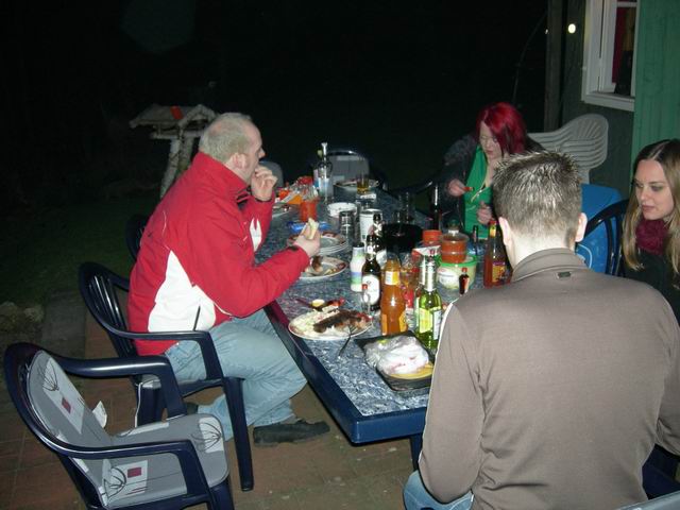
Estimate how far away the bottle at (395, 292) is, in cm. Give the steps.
Endpoints: (389, 259), (394, 334)
Actual size ≈ 22.6 cm
Apparent size = √((394 − 389)² + (334 − 259)²) = 75 px
Focal length ≈ 710 px
Distance = focal length × actual size ÷ apparent size = 710 × 22.6 ÷ 75 = 213.9 cm
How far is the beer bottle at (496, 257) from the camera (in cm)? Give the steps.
Endpoints: (493, 219), (492, 286)
Actual size ≈ 22.2 cm
Apparent size = √((493 − 492)² + (286 − 219)²) = 67 px
Distance = focal length × actual size ÷ apparent size = 710 × 22.2 ÷ 67 = 235.3 cm
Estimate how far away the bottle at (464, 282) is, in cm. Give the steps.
Endpoints: (464, 267), (464, 294)
Actual size ≈ 8.9 cm
Apparent size = 294 − 267 = 27 px
Distance = focal length × actual size ÷ apparent size = 710 × 8.9 ÷ 27 = 234.0 cm
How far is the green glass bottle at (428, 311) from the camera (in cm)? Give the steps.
Endpoints: (431, 257), (431, 353)
Actual size ≈ 26.1 cm
Apparent size = 353 − 257 = 96 px
Distance = focal length × actual size ÷ apparent size = 710 × 26.1 ÷ 96 = 193.0 cm
